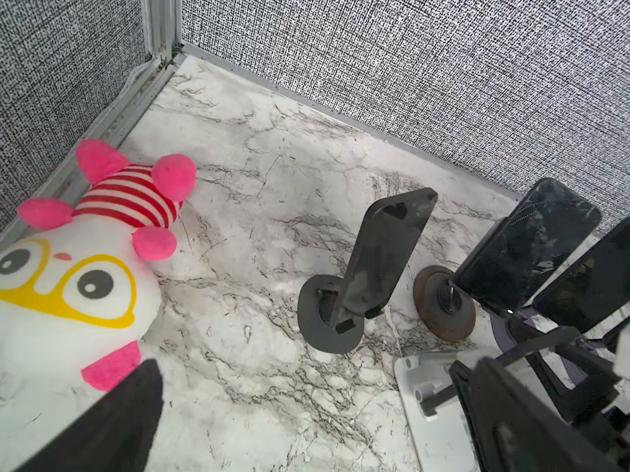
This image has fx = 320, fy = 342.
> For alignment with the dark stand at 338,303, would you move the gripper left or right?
right
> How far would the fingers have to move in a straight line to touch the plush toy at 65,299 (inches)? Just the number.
8.5
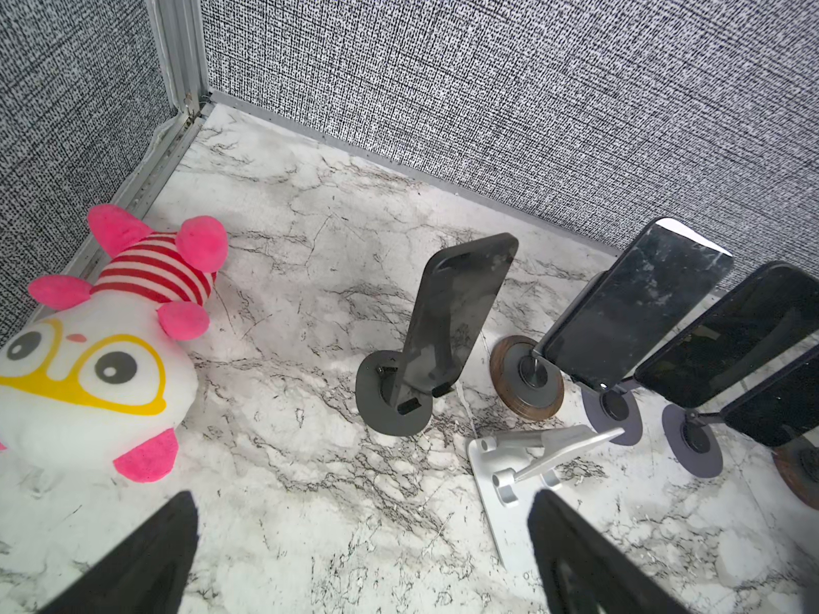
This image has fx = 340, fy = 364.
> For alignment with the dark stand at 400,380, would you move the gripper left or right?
right
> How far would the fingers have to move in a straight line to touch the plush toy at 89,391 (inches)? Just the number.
8.0
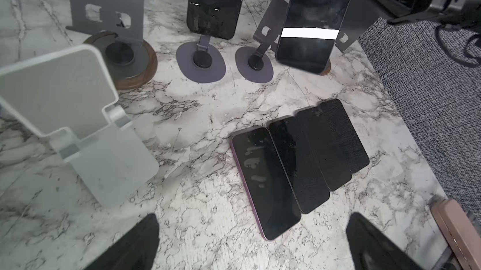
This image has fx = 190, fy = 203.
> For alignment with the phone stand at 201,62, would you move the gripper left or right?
left
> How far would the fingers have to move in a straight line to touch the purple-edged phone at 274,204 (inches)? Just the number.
8.0
